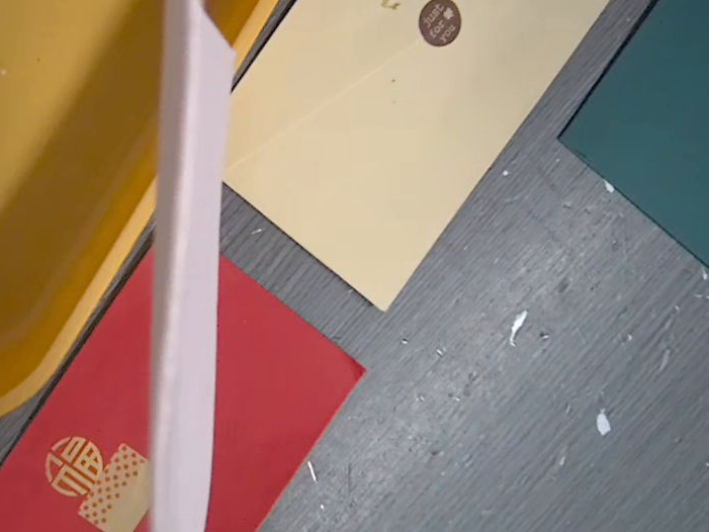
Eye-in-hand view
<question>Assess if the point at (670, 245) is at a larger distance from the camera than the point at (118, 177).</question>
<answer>yes</answer>
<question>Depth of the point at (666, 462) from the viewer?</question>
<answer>Roughly 372 millimeters from the viewpoint.</answer>
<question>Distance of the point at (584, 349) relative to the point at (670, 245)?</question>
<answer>Best guess: 58 millimeters.</answer>
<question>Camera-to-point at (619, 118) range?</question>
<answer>I'd estimate 355 millimeters.</answer>
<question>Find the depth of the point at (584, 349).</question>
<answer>355 millimeters, roughly.</answer>
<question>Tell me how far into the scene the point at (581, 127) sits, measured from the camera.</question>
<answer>Approximately 349 millimeters.</answer>
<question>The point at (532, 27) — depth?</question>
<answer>Around 340 millimeters.</answer>
